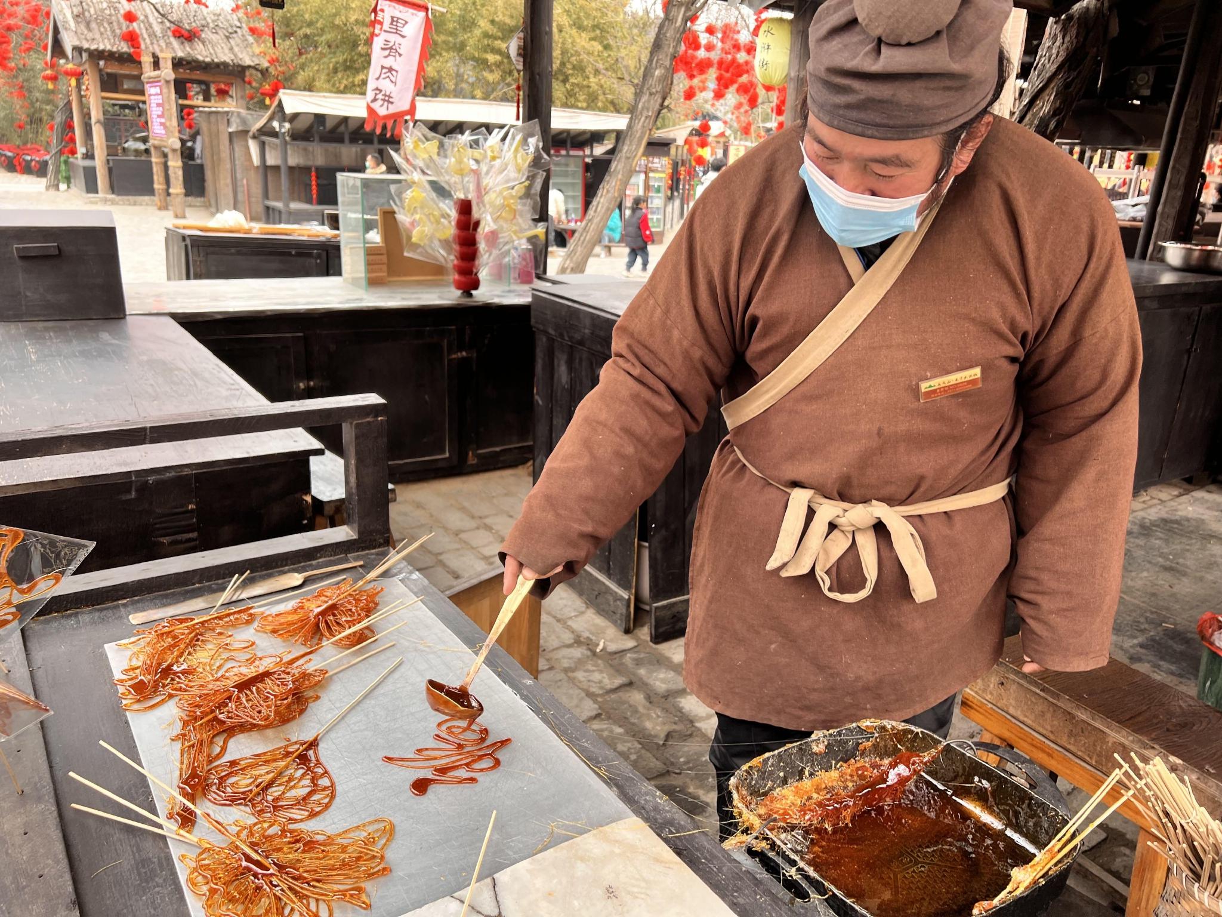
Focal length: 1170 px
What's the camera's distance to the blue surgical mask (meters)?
1.53 m
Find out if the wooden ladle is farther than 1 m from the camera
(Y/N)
Y
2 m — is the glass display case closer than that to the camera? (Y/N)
N
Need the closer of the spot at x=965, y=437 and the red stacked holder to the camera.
the spot at x=965, y=437
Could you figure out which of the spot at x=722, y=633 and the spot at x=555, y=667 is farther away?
the spot at x=555, y=667
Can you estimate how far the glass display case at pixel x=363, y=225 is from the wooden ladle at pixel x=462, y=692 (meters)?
2.63 m
